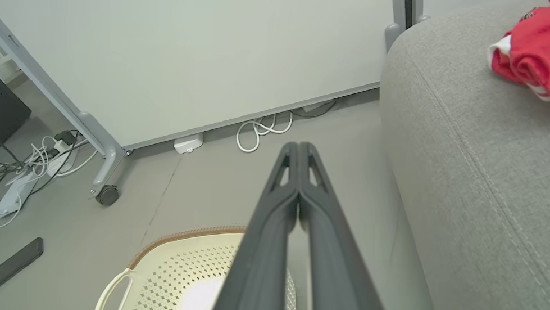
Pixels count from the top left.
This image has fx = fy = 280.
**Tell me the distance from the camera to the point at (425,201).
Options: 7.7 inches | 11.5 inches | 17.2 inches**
11.5 inches

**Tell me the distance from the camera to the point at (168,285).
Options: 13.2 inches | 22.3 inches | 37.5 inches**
22.3 inches

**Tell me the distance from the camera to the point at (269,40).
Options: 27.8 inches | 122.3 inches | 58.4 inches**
27.8 inches

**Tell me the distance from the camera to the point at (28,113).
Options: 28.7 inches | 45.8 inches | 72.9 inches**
72.9 inches

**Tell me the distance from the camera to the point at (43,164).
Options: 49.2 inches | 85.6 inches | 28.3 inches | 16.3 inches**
49.2 inches

